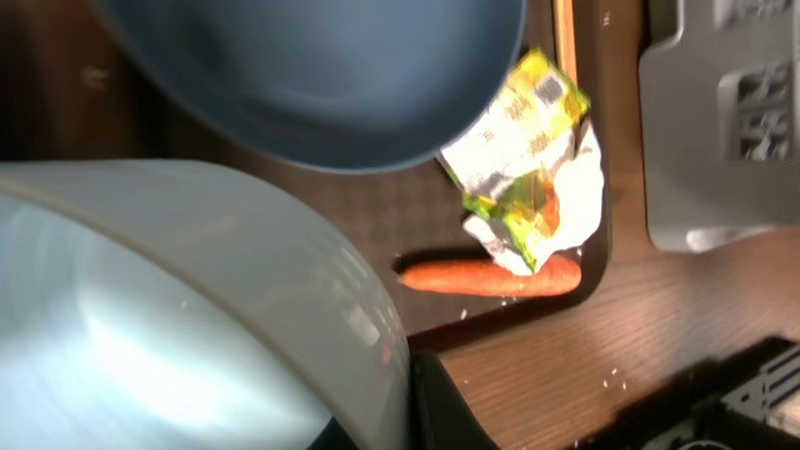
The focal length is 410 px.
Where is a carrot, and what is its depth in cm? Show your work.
Position in the image: (473, 276)
Edge pixels: (490, 260), (490, 295)
Span in the image = 295 - 260 = 35 px
Physical span ≈ 2.2 cm
Depth = focal length * physical span / span in the image = 410 * 2.2 / 35 = 25.8 cm
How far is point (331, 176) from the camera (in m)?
0.23
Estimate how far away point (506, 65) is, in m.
0.21
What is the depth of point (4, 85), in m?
0.16
